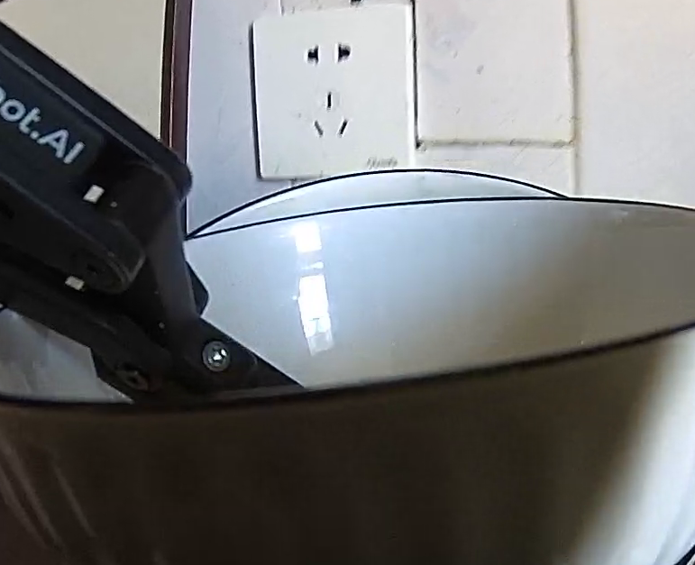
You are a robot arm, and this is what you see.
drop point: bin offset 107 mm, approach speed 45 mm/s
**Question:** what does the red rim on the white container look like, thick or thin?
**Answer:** the rim is dark, not red, and it's thin

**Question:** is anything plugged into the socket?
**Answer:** no, it's empty

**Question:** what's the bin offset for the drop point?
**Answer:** 107 mm

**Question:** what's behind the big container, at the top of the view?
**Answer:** a pale wall

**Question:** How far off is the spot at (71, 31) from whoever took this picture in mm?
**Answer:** 381 mm

